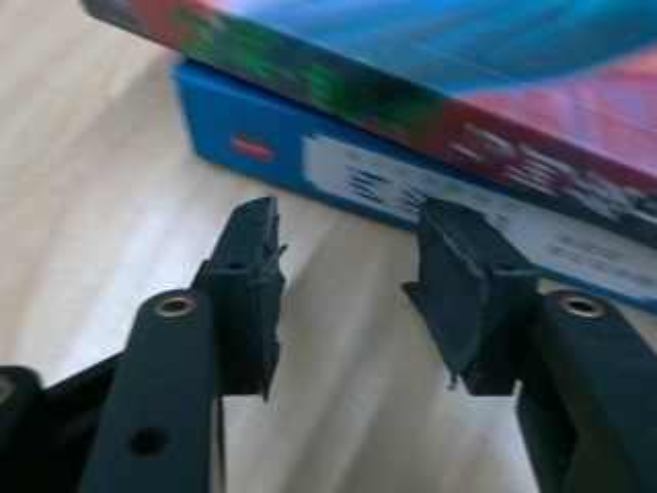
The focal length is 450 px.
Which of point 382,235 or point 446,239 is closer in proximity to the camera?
point 446,239

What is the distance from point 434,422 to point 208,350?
0.059 metres

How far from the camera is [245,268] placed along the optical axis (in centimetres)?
7.2

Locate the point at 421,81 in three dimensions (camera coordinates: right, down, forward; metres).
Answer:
(0.016, -0.029, 0.077)

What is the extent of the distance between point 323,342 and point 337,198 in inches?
1.44

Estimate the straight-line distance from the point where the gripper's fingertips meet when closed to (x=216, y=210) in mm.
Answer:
42

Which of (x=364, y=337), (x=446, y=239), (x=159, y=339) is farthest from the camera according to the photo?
(x=364, y=337)

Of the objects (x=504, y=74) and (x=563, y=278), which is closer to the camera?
(x=504, y=74)

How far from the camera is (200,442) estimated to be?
4.7cm

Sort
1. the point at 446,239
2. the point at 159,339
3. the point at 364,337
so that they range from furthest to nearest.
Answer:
1. the point at 364,337
2. the point at 446,239
3. the point at 159,339

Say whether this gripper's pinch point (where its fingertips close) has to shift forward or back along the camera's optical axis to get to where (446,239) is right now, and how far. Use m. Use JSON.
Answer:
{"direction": "back", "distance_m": 0.028}

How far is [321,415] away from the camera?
98 mm

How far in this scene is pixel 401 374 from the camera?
101 millimetres

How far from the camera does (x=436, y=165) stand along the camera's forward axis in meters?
0.094

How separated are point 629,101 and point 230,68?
75mm

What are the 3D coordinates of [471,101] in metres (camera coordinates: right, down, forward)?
(0.024, -0.024, 0.075)

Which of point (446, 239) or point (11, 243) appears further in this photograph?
point (11, 243)

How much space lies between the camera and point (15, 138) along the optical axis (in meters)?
0.138

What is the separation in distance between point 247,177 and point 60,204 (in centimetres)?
5.4

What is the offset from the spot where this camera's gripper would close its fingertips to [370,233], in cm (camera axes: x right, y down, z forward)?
(0.3, -0.6, 0.6)

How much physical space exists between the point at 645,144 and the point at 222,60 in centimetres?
8.0

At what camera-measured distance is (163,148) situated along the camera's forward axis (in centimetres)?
13.4

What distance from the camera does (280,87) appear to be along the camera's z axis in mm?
93

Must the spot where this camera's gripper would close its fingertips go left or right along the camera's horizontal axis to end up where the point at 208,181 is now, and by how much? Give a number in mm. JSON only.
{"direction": "left", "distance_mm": 42}

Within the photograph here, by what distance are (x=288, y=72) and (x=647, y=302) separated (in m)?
0.093

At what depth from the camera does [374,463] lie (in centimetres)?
9.3

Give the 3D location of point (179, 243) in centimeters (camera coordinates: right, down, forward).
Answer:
(-4.0, -0.1, 11.9)
